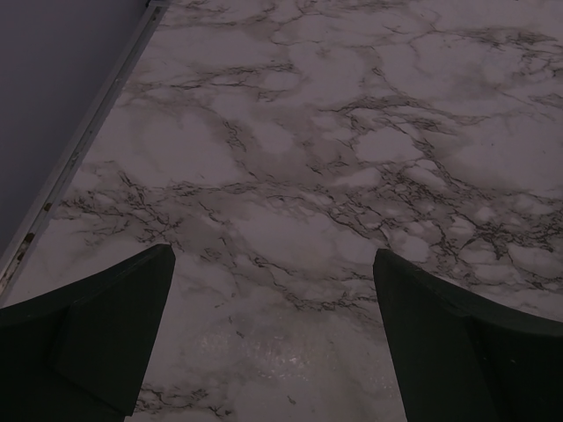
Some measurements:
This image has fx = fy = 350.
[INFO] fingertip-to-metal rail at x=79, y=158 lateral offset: Left 18.0 cm.
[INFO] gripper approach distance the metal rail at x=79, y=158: 15.8 cm.
